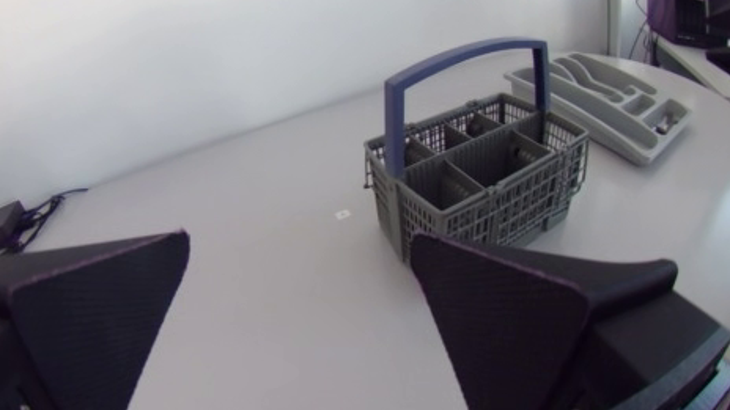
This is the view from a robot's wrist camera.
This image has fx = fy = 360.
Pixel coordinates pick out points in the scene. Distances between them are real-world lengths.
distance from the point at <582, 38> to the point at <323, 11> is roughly 106 cm
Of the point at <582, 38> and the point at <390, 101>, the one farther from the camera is the point at <582, 38>.
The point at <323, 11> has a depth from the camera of 68 cm.
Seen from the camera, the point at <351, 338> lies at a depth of 33 cm.
